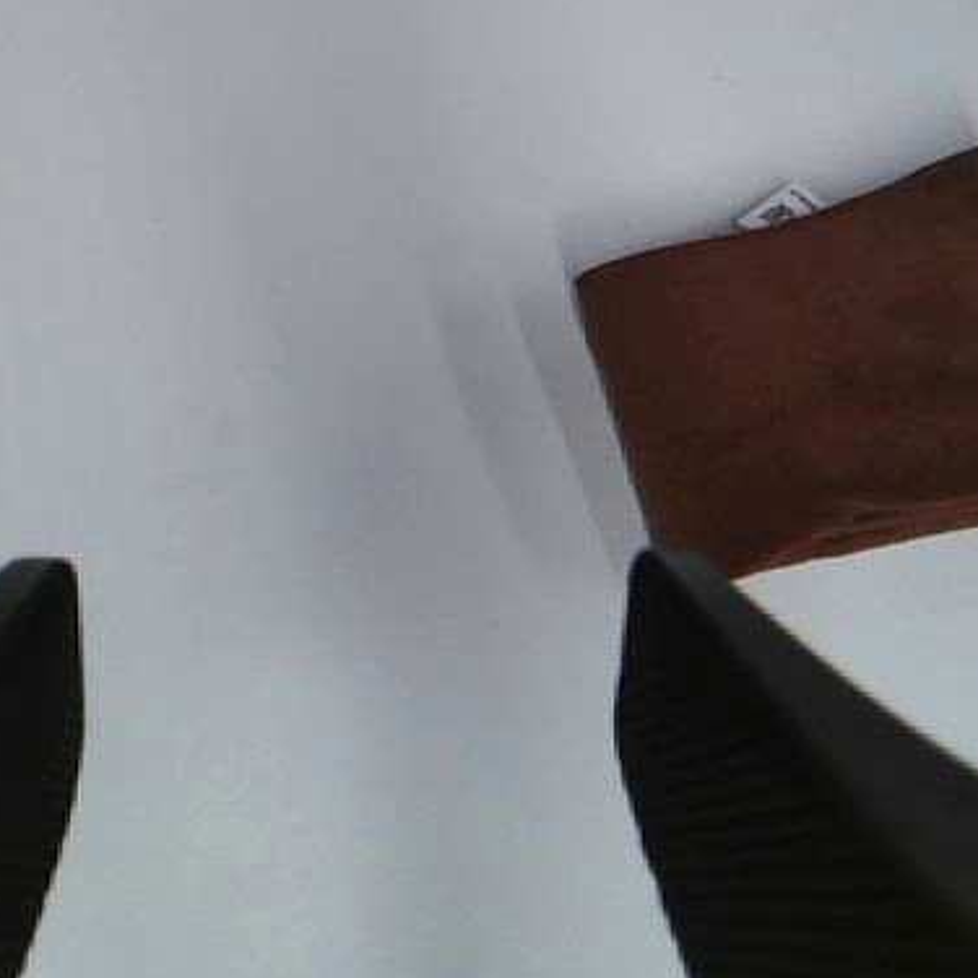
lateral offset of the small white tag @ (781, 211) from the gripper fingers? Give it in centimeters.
15.5cm right
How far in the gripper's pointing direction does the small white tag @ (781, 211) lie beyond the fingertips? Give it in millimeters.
325mm
